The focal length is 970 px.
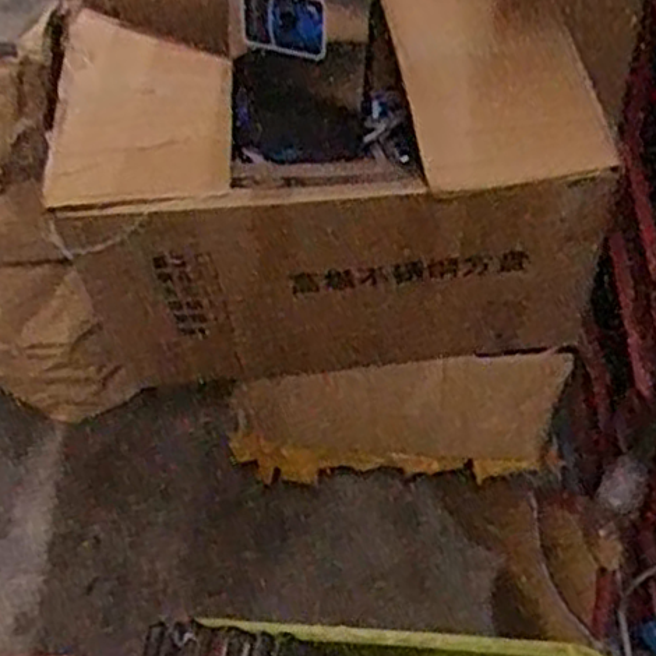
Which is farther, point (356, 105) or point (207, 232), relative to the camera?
point (356, 105)

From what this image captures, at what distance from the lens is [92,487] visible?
150.5 centimetres

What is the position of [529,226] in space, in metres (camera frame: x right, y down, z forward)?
(0.226, -0.113, 1.089)

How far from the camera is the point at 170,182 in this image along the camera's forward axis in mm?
1084

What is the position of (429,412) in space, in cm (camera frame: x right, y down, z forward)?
(14.1, 11.7, 134.1)

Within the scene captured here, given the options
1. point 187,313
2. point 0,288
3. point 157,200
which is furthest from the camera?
point 0,288

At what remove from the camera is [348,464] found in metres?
1.39

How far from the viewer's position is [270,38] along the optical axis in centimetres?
125.0

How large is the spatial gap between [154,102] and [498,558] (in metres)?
0.79

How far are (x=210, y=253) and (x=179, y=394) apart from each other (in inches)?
13.30

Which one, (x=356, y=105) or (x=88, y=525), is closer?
(x=356, y=105)

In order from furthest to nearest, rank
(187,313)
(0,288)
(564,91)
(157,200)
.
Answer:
1. (0,288)
2. (187,313)
3. (564,91)
4. (157,200)

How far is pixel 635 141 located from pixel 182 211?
0.58 meters

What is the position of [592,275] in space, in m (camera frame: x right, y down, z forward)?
(0.329, -0.065, 1.205)

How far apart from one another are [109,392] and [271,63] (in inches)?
22.61

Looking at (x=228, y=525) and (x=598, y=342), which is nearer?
(x=598, y=342)

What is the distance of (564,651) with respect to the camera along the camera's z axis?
3.323 feet

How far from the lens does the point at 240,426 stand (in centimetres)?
139.9

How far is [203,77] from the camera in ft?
4.03

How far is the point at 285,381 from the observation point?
1339mm

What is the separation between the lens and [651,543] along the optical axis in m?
1.23

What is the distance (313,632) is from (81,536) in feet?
1.93

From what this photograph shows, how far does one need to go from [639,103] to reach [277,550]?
2.665 feet
